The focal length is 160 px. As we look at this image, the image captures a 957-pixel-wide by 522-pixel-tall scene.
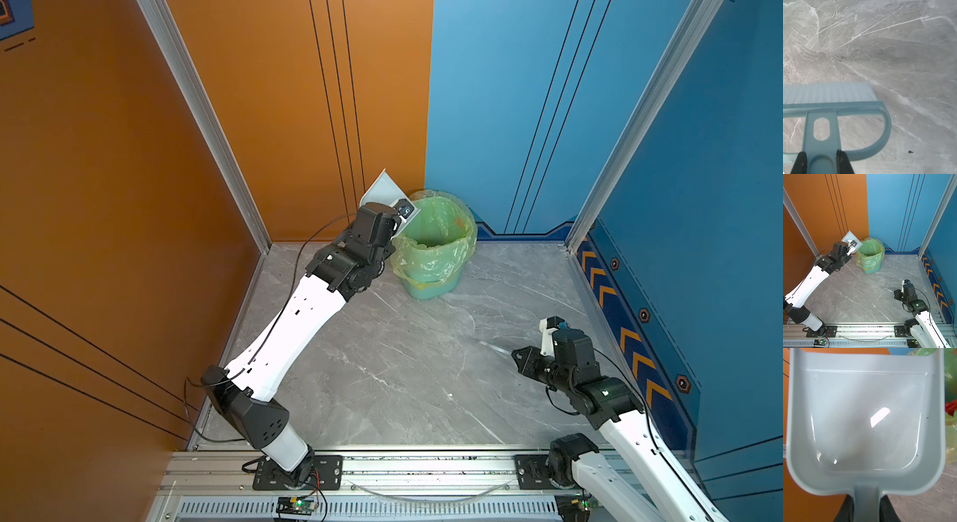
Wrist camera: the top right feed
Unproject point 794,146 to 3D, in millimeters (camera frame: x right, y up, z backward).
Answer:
(-120, -91, -249)

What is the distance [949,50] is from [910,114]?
82 millimetres

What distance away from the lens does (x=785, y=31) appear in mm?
272

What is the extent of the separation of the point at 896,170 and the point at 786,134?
0.555 feet

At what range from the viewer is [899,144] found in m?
0.219

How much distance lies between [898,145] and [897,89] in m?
0.063

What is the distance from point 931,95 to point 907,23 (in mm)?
88

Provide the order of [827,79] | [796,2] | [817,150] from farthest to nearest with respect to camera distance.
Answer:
1. [796,2]
2. [827,79]
3. [817,150]

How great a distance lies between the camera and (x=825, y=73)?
9.73 inches

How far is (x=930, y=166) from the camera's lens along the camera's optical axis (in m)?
0.212

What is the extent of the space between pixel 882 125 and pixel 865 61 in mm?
81

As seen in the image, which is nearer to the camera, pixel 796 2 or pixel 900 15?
pixel 900 15

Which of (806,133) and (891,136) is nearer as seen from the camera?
(806,133)

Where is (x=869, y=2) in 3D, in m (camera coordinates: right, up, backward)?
(-0.002, 0.119, -0.241)

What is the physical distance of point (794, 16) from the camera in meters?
0.270

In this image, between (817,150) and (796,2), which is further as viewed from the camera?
(796,2)

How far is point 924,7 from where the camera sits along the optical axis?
0.225 meters

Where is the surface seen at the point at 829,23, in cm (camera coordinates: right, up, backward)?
(-6.6, 9.8, -25.3)

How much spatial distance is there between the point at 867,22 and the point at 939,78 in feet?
0.370

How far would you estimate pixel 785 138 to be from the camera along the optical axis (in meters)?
0.253

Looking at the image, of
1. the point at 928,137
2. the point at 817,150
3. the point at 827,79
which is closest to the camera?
the point at 817,150

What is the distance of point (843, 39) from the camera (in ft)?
0.805

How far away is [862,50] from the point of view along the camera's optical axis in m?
0.237
